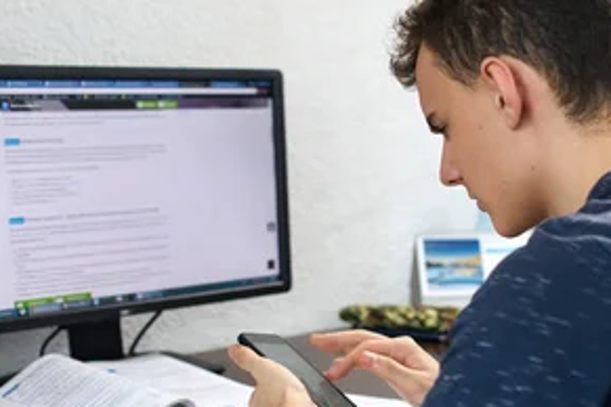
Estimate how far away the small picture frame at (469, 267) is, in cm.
210.0
